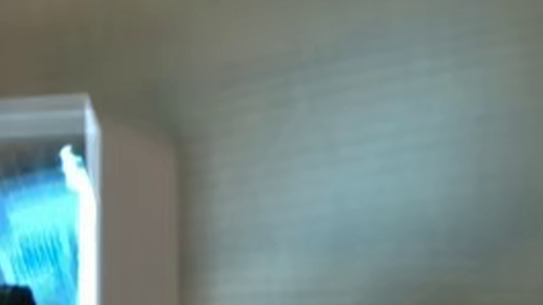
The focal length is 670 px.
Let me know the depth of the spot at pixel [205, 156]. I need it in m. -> It's about 0.360 m away.
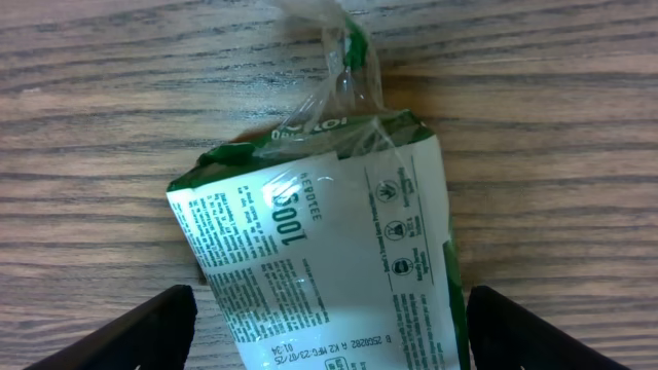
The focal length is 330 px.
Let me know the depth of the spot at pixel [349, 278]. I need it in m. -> It's about 0.072 m away.
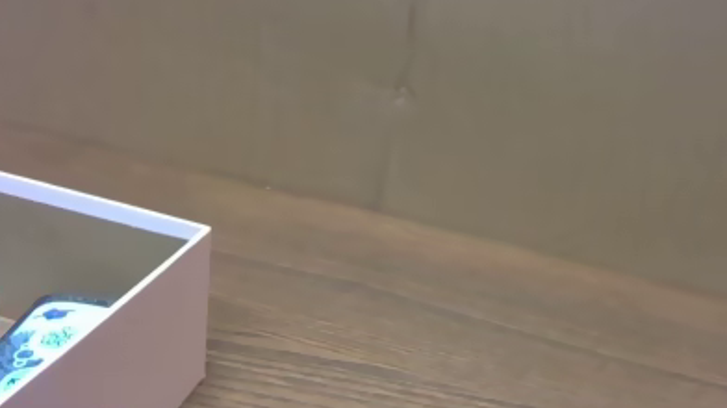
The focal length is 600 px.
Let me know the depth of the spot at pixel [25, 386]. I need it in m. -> It's about 0.213 m away.
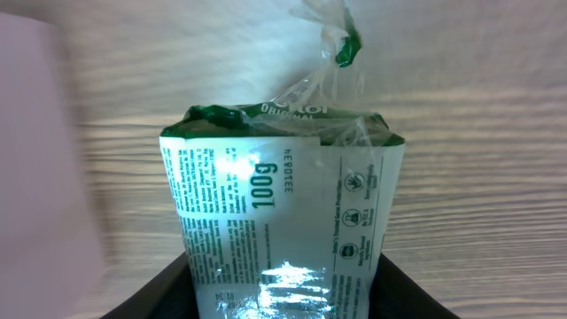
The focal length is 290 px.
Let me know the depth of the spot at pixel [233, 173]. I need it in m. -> It's about 0.062 m away.
